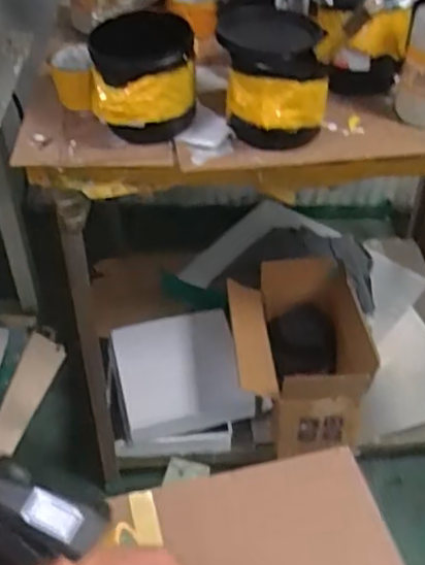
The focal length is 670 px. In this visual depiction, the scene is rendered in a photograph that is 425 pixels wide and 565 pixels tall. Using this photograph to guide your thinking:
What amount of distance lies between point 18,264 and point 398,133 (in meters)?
0.976

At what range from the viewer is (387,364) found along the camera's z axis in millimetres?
1497

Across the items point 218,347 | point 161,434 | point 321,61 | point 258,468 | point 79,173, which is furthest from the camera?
point 218,347

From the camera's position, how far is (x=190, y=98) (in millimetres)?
794

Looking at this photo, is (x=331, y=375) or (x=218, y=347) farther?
(x=218, y=347)

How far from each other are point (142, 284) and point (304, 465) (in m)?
1.037

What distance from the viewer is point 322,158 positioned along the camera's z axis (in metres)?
0.812

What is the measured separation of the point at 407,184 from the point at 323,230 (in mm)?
395

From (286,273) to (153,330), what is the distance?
1.064ft

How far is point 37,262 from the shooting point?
1.520 meters

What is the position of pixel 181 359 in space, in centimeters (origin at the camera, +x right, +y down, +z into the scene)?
(-6.8, 16.4, 144.2)

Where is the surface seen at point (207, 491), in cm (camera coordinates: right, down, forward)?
(-0.4, 18.6, 60.2)

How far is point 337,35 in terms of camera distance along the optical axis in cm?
69.1

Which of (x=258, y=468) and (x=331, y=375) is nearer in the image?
(x=258, y=468)

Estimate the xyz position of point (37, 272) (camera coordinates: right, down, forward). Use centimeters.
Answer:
(-40.4, -2.4, 154.6)

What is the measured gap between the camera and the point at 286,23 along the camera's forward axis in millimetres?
798

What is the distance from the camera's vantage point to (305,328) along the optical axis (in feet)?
4.413

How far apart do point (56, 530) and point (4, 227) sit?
3.897 feet

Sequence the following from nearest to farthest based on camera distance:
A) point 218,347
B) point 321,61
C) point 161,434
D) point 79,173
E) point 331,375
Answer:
point 321,61
point 79,173
point 331,375
point 161,434
point 218,347

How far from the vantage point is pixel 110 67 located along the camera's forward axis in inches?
29.25

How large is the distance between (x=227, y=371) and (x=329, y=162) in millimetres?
705

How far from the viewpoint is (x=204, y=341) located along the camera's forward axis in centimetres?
143.6
